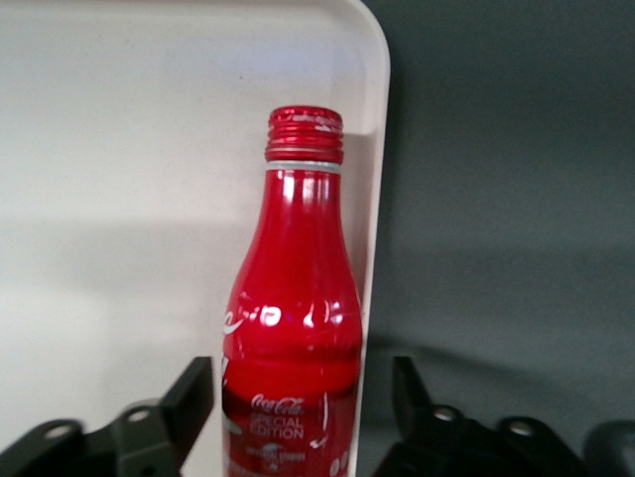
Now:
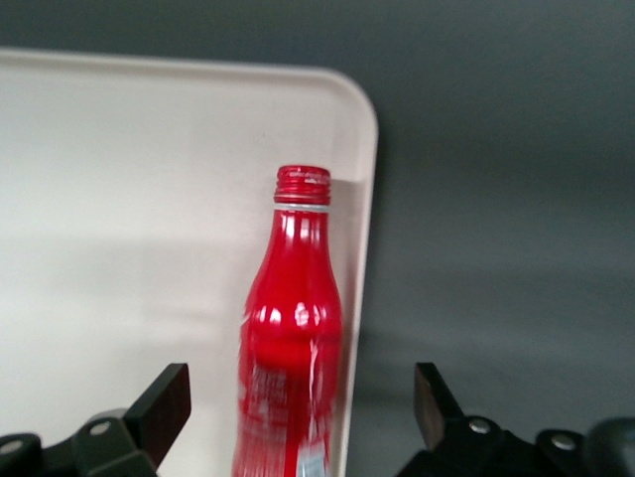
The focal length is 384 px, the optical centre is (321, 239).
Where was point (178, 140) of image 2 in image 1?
[131, 89]
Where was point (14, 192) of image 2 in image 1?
out of view
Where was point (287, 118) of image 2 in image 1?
[270, 53]
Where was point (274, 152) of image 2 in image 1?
[255, 99]
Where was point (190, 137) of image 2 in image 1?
[146, 84]
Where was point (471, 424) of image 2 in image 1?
on the gripper
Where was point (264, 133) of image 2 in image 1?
[241, 75]
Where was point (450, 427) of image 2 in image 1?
on the gripper
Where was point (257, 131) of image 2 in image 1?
[232, 72]
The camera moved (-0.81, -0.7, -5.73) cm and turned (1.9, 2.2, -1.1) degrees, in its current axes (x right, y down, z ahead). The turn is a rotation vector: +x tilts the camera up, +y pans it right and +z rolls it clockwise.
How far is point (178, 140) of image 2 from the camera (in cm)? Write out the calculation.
Match in image 1: (131, 89)
Lens distortion: small
With the camera's turn undone = (131, 89) rotated by (-1.9, -2.2, 1.1) degrees = (118, 97)
Disparity in x = 118 - 178 = -60 px
Pixels from centre = 118 - 321 = -203 px
Depth = (focal length · move right - pixels from centre · move ahead) / disparity = (384 · (-0.81) - (-203) · (-5.73)) / (-60) = (-311.04 - 1163.19) / (-60) = -1474.23 / (-60) = 24.6 cm
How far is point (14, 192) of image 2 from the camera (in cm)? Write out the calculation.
Match in image 1: out of view, so can't triangulate
Depth ≈ 25.2 cm
